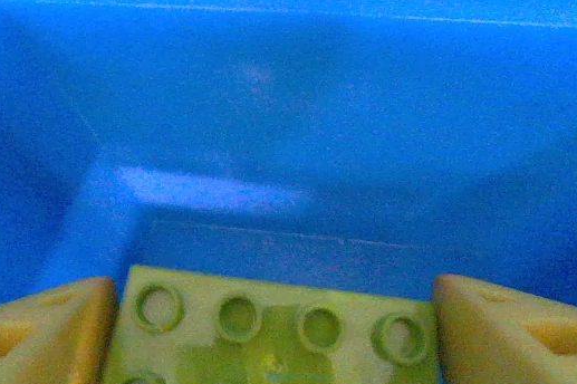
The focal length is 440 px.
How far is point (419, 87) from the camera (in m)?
0.093
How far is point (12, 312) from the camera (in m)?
0.074
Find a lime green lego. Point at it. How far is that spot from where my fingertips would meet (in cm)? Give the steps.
Where the fingertips would meet: pixel (272, 299), depth ~ 9.3 cm
Lime green lego: pixel (270, 339), depth ~ 8.1 cm
Ahead = object depth - fingertip depth = 8.1 - 9.3 = -1.2 cm
Right of the fingertips ~ -0.1 cm
Down from the fingertips ~ 0.3 cm
Distance = sqrt(ahead**2 + right**2 + down**2) = sqrt((-1.2)**2 + (-0.1)**2 + 0.3**2) = 1.2 cm
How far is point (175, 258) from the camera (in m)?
0.161
